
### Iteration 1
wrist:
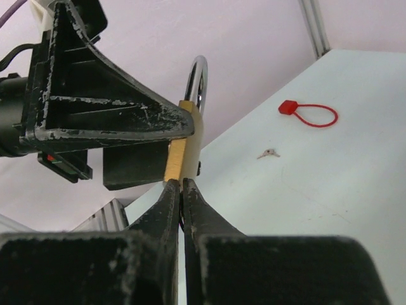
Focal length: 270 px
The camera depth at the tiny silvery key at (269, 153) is 58cm.
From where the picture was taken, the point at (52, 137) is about 13cm away.

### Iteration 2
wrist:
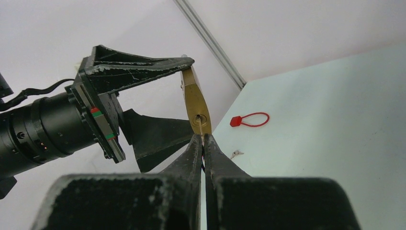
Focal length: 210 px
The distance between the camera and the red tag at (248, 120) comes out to 66cm.

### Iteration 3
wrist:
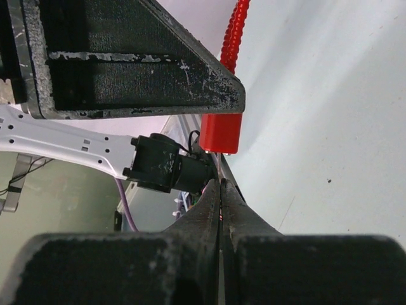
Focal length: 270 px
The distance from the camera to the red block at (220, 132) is 13cm.
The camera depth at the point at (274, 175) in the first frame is 53cm.

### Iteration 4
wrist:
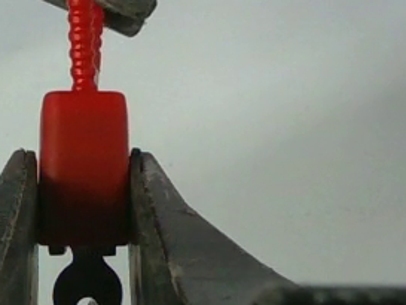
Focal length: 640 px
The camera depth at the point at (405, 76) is 63cm.

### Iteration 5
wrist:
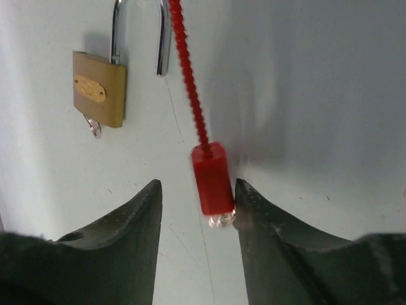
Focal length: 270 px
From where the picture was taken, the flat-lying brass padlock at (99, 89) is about 22cm away.
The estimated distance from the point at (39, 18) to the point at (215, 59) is 25cm.
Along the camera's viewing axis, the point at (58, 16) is 27cm out.
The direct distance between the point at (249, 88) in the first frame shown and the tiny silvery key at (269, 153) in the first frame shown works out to 27cm.
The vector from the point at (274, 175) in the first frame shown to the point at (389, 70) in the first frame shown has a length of 33cm.
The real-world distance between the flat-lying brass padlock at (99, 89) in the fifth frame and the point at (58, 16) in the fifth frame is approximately 12cm.
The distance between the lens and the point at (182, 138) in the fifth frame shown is 19cm.
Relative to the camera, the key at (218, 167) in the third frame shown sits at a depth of 47cm.
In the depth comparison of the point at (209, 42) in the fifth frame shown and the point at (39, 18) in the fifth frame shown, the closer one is the point at (209, 42) in the fifth frame shown.
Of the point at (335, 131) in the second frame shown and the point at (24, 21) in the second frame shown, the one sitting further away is the point at (24, 21) in the second frame shown.
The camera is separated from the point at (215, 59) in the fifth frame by 16cm.
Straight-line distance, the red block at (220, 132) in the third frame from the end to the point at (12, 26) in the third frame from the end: 9cm.
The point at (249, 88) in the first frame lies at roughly 78cm from the camera.
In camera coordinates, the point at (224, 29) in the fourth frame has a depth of 64cm.
